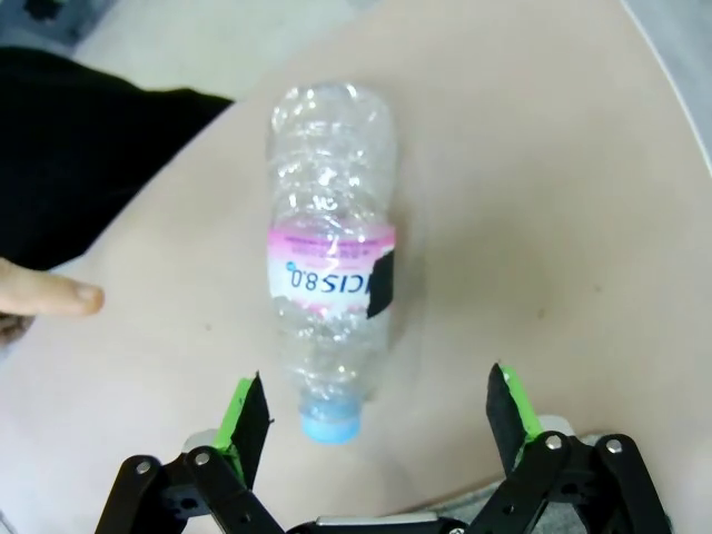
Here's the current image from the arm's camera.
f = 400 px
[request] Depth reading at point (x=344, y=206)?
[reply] roughly 16.0 centimetres
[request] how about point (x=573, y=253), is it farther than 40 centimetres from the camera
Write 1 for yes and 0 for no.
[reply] 0
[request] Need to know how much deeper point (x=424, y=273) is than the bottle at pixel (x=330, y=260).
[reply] roughly 3.8 centimetres
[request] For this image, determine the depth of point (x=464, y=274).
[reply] roughly 19.6 centimetres
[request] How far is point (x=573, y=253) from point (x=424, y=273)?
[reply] roughly 7.6 centimetres
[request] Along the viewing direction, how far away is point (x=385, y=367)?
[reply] roughly 21.7 centimetres
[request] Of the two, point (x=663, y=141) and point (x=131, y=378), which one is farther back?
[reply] point (x=131, y=378)
